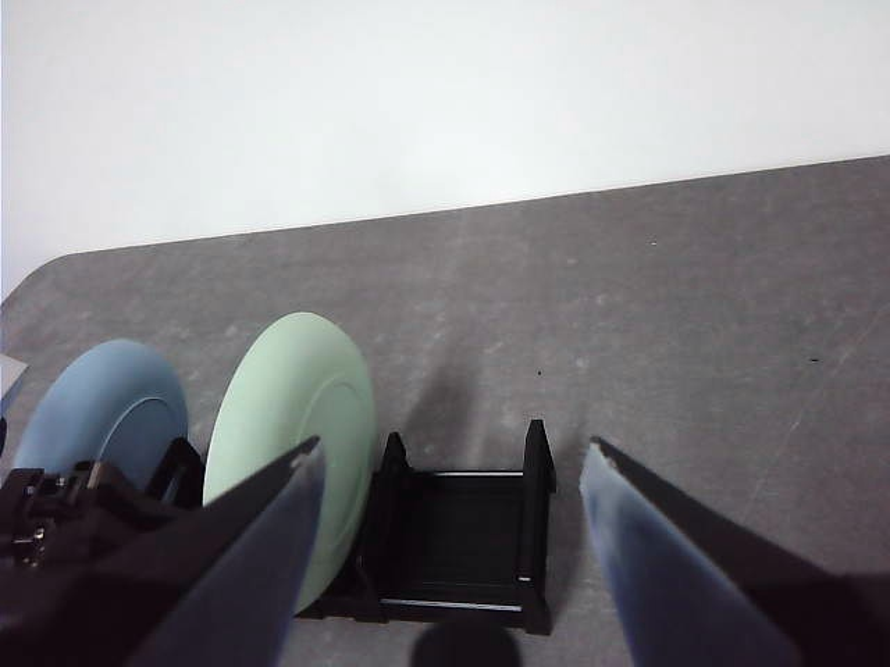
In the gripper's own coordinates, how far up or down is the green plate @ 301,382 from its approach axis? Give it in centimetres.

down: 8.6cm

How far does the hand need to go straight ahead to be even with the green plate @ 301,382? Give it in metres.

about 0.211m

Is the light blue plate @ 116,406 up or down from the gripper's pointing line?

down

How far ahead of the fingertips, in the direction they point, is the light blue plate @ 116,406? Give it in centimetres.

about 27.0cm

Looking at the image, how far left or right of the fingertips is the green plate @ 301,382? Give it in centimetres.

left: 8.9cm

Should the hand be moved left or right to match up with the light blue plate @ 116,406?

left

